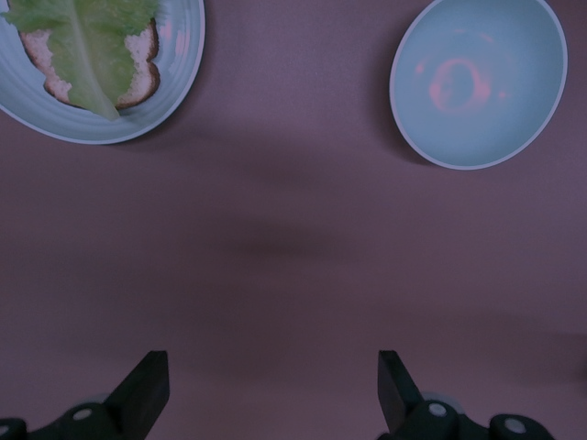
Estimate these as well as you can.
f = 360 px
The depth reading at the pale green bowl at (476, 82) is 306 millimetres.
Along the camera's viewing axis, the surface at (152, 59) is 294 millimetres out.
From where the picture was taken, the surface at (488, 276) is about 386 millimetres away.
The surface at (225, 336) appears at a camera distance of 397 millimetres.
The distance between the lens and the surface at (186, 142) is 325 millimetres.
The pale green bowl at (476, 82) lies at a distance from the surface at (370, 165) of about 114 millimetres.
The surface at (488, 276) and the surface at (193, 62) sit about 363 millimetres from each other.
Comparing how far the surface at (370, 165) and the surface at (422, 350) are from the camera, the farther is the surface at (422, 350).
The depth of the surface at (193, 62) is 290 millimetres.
